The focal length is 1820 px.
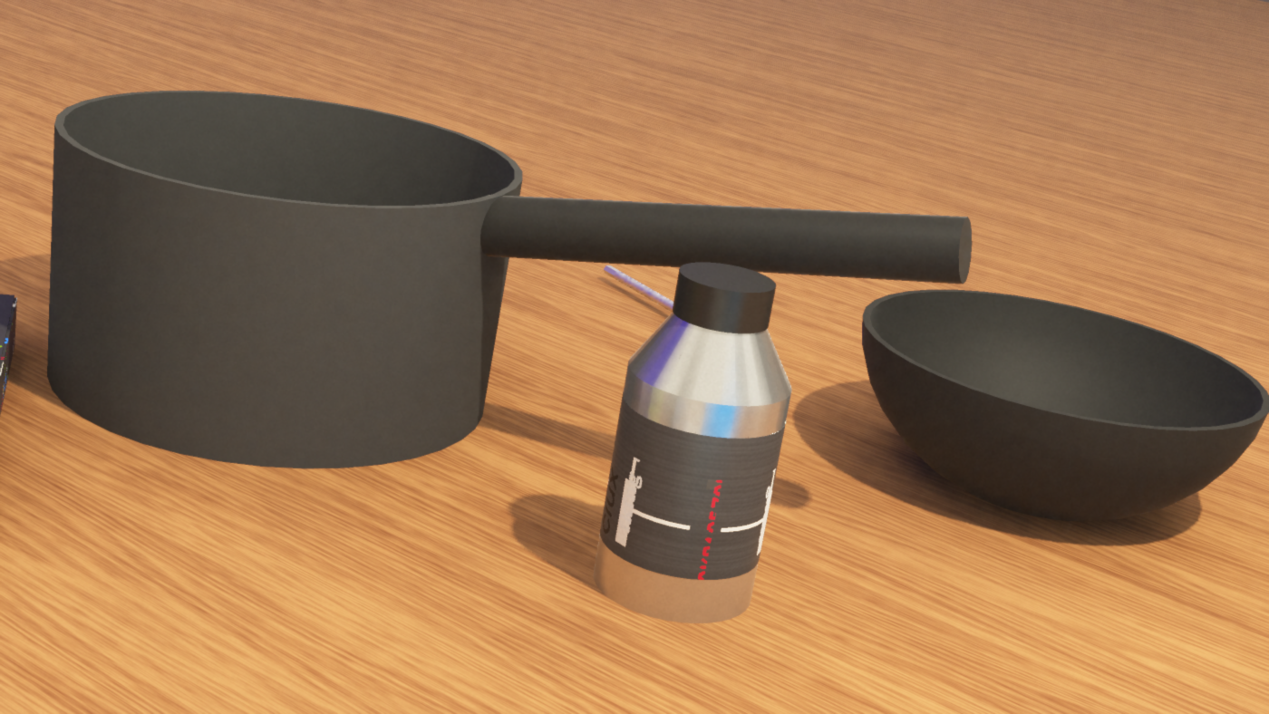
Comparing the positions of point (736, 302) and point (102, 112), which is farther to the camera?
point (102, 112)

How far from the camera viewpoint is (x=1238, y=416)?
0.72 metres

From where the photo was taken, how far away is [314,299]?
23.96 inches

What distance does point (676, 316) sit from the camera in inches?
21.83

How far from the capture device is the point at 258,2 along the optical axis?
156.7cm

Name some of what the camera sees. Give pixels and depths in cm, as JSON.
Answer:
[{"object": "pot", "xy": [349, 287], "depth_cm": 61.1}]

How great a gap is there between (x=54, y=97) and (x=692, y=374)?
2.271 feet

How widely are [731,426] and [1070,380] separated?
0.934 ft

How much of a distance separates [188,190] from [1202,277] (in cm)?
73.2

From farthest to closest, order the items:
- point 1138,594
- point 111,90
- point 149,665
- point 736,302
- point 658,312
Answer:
point 111,90
point 658,312
point 1138,594
point 736,302
point 149,665

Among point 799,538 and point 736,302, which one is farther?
point 799,538

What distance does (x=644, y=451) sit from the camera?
552 millimetres

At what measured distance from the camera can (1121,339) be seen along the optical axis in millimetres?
775

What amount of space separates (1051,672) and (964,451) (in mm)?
115

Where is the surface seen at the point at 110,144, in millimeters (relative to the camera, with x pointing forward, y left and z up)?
(705, 203, 82)

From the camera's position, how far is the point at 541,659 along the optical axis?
527 millimetres

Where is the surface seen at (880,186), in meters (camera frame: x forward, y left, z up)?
(1.242, -0.168, 0.116)

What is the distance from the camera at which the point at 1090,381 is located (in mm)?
778
